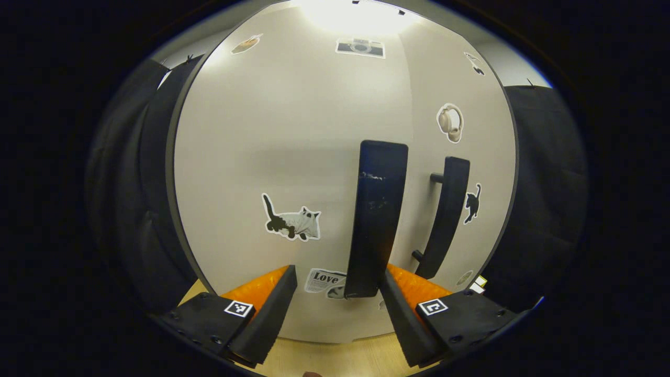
Q: For this image, determine the depth of the surface at <273, 294>.
A: 9.1 centimeters
